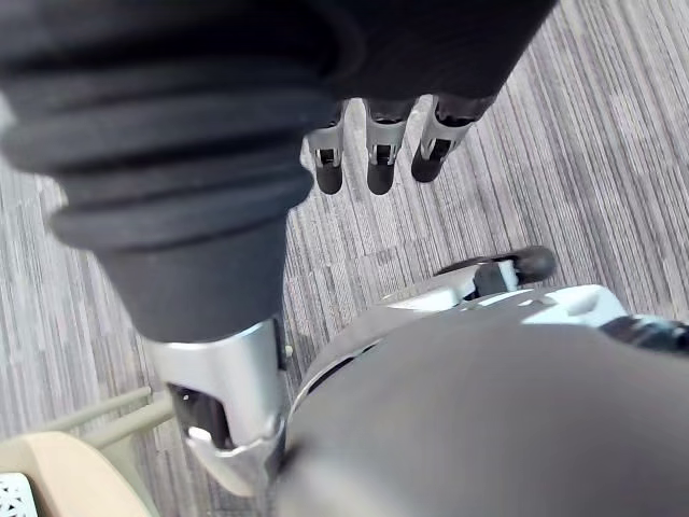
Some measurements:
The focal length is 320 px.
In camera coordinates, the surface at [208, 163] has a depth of 4.5 centimetres.
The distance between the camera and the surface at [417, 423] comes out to 8.2 centimetres.
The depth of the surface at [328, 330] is 64.2 centimetres.
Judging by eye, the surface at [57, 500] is 29.1 centimetres from the camera.
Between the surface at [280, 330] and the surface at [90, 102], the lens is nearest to the surface at [90, 102].
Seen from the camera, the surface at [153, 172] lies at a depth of 4.2 centimetres.
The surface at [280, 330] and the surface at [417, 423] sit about 4.5 centimetres from each other.
